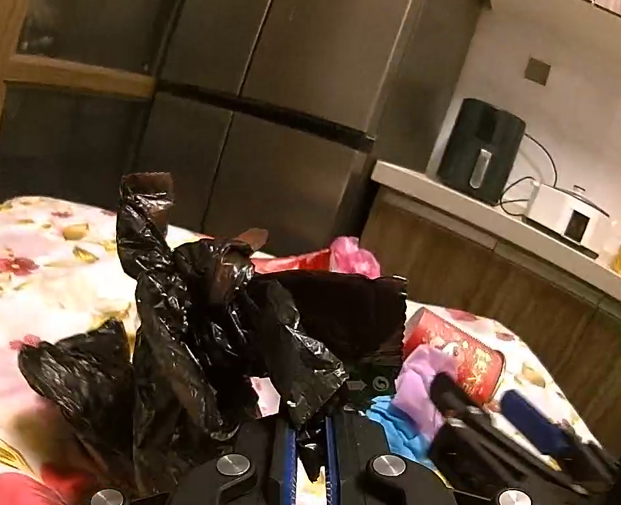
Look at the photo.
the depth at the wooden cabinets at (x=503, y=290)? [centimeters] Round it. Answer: ~89 cm
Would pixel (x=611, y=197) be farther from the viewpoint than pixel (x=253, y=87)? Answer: yes
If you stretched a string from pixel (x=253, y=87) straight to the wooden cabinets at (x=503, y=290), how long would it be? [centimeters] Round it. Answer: ~80 cm
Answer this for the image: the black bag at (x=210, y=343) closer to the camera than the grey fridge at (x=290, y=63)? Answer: yes
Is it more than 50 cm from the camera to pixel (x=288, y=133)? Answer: yes
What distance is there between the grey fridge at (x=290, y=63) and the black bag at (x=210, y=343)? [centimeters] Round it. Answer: ~94 cm
